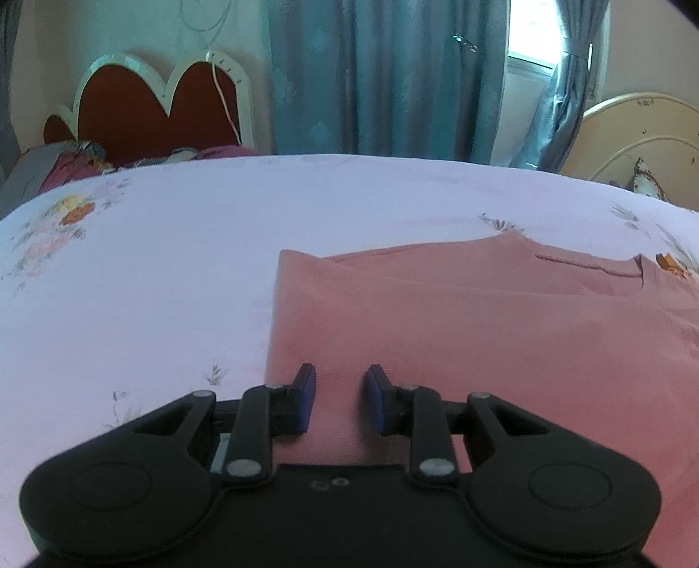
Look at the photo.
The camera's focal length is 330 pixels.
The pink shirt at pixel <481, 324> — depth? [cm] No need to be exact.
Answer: The camera is 18 centimeters from the pink shirt at pixel <481, 324>.
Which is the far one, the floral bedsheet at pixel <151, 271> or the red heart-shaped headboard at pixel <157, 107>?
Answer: It's the red heart-shaped headboard.
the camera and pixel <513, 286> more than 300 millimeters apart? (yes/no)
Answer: no
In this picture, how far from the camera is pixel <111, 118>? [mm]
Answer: I'd estimate 1116 millimeters.
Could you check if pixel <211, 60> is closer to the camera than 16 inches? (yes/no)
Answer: no
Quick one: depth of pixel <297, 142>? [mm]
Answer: It's roughly 1171 millimeters from the lens.
